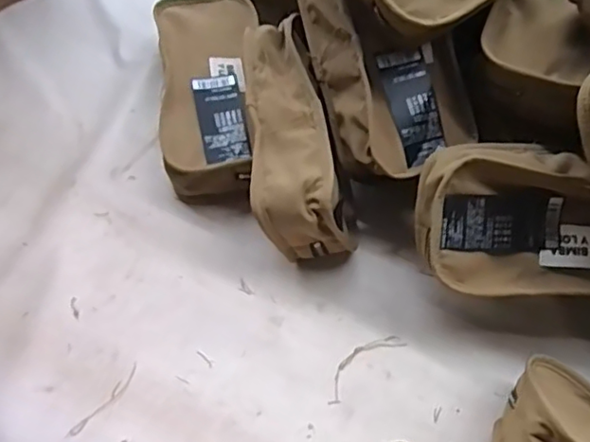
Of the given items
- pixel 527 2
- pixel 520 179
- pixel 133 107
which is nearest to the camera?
pixel 520 179

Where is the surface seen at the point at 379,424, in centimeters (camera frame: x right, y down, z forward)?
(5.7, 13.5, 38.7)

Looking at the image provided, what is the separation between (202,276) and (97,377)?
0.328 feet

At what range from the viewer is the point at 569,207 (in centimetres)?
37.0

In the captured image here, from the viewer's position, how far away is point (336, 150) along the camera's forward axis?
43.9 cm

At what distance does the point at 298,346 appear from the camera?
16.32 inches

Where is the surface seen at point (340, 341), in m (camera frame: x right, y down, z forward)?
(0.033, 0.085, 0.415)

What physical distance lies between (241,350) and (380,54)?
0.749 feet

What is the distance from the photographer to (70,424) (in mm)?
397

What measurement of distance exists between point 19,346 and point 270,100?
249 millimetres

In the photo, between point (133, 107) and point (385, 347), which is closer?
point (385, 347)

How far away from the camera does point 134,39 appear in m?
0.58

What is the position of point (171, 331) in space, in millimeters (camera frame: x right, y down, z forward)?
(-87, 80, 427)

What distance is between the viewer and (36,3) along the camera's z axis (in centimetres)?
61.1

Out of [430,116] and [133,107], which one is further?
[133,107]

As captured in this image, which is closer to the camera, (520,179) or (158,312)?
(520,179)

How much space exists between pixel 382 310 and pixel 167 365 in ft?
0.51

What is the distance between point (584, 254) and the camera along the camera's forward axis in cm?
37.0

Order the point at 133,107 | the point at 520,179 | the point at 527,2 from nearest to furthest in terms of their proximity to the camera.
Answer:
the point at 520,179
the point at 527,2
the point at 133,107

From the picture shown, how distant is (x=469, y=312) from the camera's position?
1.392 feet

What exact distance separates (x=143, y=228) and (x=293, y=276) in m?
0.13

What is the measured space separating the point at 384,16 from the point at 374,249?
170 mm

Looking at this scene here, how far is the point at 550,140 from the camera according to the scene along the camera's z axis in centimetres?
39.0
